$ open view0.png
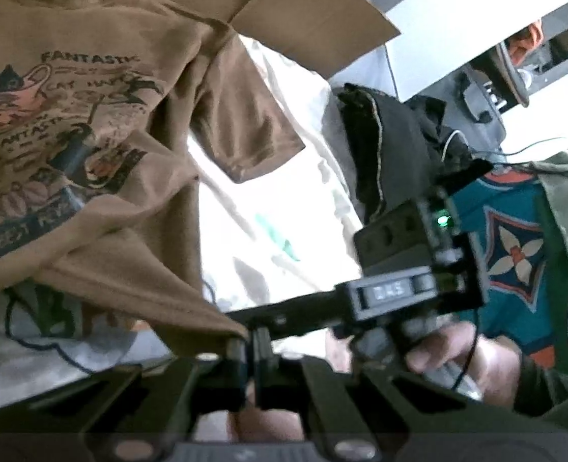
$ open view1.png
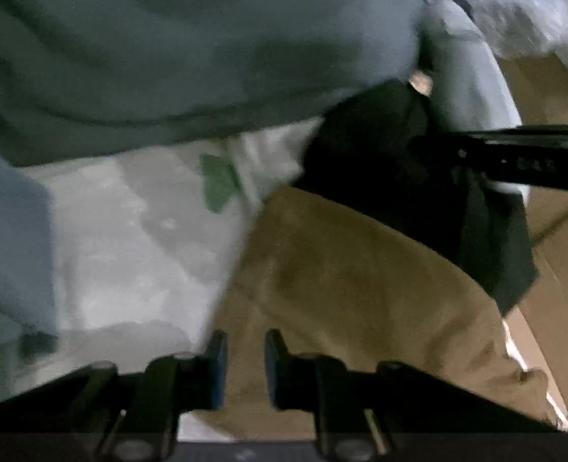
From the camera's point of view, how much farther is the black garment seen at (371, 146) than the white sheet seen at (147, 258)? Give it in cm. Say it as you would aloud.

Eight centimetres.

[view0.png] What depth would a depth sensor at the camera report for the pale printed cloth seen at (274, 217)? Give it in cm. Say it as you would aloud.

Forty-three centimetres.

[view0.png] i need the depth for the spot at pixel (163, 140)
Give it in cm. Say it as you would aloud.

Thirty-three centimetres.

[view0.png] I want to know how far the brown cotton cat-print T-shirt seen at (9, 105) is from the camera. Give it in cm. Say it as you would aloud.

Twenty-four centimetres.

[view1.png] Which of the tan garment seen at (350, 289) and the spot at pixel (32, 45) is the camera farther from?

The tan garment seen at (350, 289).

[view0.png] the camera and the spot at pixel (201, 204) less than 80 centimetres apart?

Yes.

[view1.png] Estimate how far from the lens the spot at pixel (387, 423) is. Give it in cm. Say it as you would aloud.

Eight centimetres.

